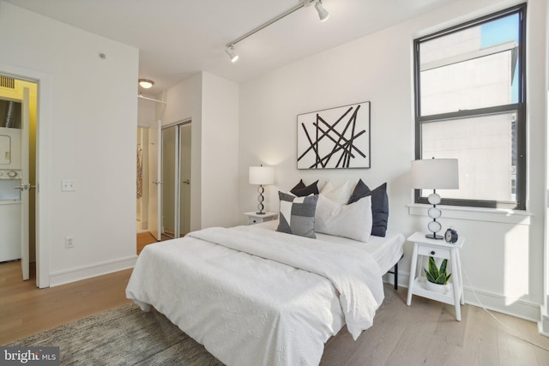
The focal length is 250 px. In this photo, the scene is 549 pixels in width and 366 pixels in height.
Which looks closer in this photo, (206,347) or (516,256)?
(206,347)

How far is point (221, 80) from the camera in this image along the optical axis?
13.4 ft

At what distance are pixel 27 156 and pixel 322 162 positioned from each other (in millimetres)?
3354

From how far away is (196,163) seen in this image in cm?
392

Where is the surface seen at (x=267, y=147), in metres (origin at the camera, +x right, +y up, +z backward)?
(-0.11, 0.56, -3.90)

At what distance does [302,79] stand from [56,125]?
2.93 meters

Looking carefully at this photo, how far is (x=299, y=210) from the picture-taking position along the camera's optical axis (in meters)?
2.37

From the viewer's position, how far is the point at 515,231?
2.08m

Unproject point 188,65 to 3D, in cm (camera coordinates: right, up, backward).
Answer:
(-126, 171, -367)

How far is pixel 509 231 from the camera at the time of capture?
83.1 inches

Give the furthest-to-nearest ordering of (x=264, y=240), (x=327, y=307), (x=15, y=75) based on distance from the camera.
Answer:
1. (x=15, y=75)
2. (x=264, y=240)
3. (x=327, y=307)

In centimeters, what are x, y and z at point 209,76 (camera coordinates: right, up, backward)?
(-101, 166, -393)

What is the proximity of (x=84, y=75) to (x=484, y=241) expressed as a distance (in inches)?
174

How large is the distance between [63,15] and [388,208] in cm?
385

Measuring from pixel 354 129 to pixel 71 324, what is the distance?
3.18 metres

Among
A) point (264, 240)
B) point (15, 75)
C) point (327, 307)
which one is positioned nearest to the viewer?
point (327, 307)

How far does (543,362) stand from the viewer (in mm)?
1575

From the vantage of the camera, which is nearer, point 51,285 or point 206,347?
point 206,347

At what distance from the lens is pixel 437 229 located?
2.27 metres

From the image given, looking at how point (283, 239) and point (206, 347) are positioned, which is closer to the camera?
point (206, 347)

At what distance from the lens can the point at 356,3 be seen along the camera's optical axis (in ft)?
7.60

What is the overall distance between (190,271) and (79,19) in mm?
2937

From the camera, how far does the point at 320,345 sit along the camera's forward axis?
1146 mm
